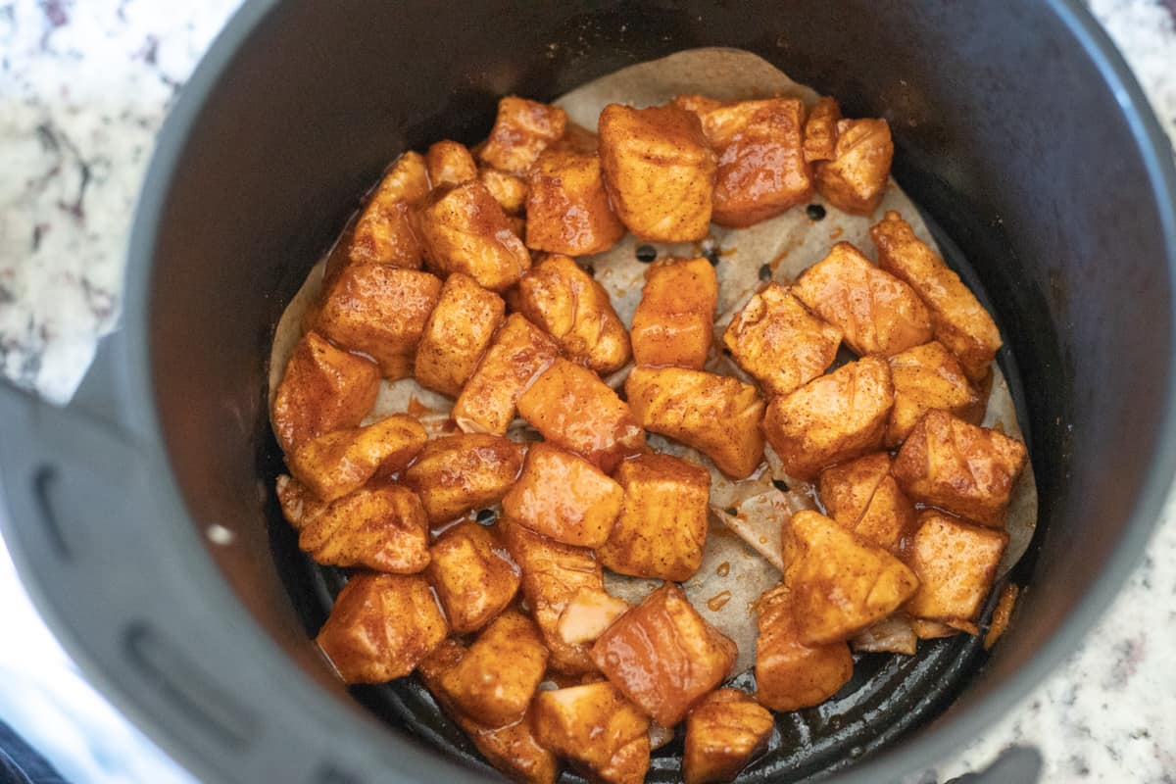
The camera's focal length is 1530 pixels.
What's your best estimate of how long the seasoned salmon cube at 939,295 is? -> approx. 4.4 cm
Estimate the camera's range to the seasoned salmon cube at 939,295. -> approx. 37.3 cm
